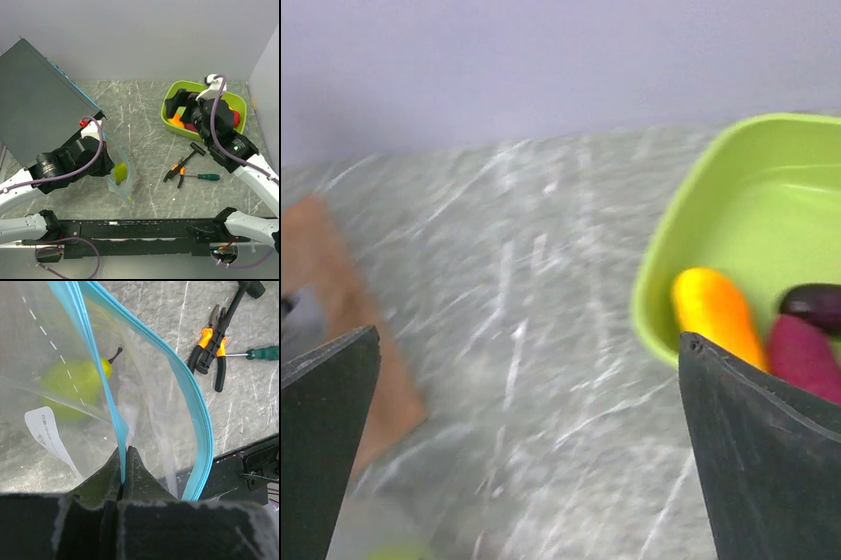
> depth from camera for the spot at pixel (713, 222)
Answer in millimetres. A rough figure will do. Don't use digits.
five hundred twenty-four millimetres
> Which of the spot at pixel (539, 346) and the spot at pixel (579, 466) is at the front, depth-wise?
the spot at pixel (579, 466)
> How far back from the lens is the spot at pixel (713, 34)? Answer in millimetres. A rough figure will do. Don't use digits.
five hundred sixteen millimetres
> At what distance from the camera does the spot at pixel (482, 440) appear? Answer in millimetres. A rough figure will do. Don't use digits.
five hundred two millimetres
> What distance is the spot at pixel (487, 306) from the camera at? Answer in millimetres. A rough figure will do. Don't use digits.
five hundred seventy-seven millimetres
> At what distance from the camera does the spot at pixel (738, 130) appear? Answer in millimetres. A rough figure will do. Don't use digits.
four hundred eighty-nine millimetres
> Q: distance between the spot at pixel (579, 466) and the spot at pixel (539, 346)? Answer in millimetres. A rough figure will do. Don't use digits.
one hundred twenty-nine millimetres
